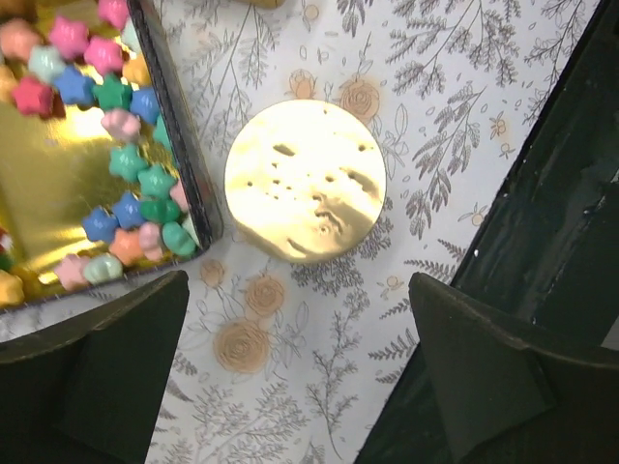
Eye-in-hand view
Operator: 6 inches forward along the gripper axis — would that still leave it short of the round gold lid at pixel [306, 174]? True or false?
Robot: false
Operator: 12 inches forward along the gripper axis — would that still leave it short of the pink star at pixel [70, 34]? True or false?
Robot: false
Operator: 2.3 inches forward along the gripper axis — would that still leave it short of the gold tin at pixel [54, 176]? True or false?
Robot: true
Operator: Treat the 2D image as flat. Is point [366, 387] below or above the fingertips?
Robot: below
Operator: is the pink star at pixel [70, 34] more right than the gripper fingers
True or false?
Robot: false
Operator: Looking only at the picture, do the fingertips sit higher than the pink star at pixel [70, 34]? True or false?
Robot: false
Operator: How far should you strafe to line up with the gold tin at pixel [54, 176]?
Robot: left by 6 inches
